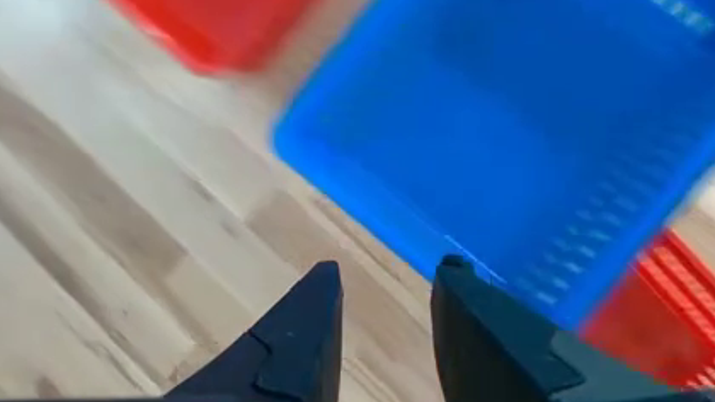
[request] 810 mm: is the point at <252, 237> farther than that from the camera? Yes or no?
[reply] No.
[request] Depth to the point at <101, 305>, please.
[reply] Approximately 409 mm.
[request] Which one is more distant from the lens: the point at <612, 227> or the point at <87, 358>?
[reply] The point at <87, 358>.
[request] From where this photo was taken, how far away is the point at <138, 247>?
[reply] Approximately 409 mm.
[request] Roughly how far is the point at <55, 336> from the point at <138, 247> in the actual scene?
[reply] Approximately 95 mm.
